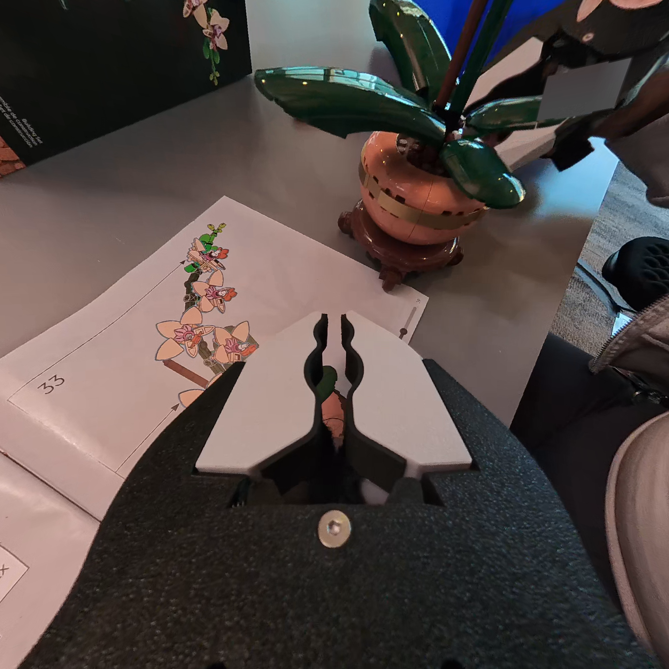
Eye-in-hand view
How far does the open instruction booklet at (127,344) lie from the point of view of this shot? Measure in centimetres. about 15.6cm
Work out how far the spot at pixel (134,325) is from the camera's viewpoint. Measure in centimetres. about 16.2cm
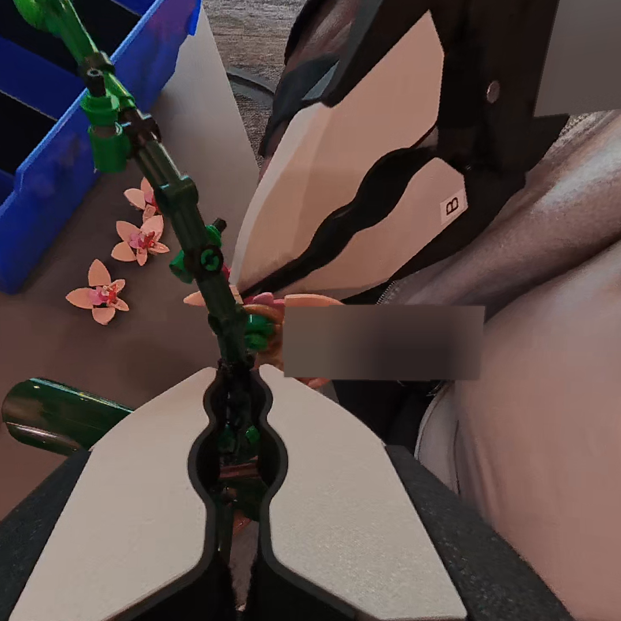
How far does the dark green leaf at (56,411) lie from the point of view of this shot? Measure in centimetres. about 15.3cm
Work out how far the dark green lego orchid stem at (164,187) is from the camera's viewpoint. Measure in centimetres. about 11.1cm
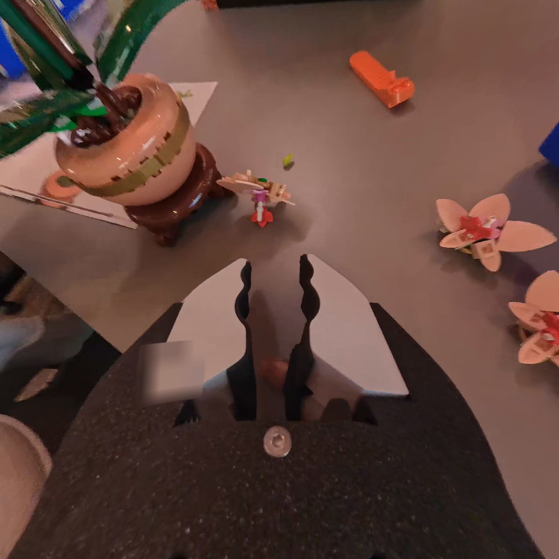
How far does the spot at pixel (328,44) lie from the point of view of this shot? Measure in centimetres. about 21.7cm
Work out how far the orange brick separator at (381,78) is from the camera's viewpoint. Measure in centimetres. about 18.0cm
